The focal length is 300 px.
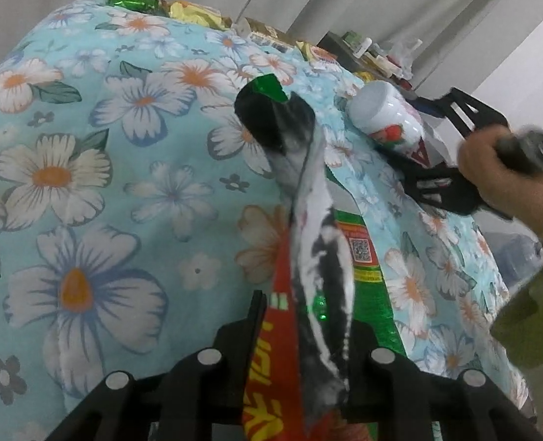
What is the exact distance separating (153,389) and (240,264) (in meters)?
0.081

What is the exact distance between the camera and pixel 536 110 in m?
1.302

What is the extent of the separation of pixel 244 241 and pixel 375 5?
4.822 ft

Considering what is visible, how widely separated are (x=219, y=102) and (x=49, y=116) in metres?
0.124

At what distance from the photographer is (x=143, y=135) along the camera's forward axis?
0.523ft

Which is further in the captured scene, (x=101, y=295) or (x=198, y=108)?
(x=198, y=108)

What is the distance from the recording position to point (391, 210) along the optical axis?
25.0cm

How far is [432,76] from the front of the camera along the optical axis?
4.608ft

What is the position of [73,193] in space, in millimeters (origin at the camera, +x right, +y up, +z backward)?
(-93, 13, -119)

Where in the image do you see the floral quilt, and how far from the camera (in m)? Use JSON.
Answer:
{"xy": [69, 192], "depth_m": 0.119}

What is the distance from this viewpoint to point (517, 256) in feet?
4.357

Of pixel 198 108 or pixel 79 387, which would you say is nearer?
pixel 79 387

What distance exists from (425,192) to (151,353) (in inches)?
11.42

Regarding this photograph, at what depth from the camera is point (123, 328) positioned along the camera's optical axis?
99mm

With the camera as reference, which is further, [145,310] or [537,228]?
[537,228]

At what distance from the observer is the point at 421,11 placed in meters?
1.160

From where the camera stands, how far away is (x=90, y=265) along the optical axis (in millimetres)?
106

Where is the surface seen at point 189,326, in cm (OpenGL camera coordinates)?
(-3.3, -4.2, -11.3)
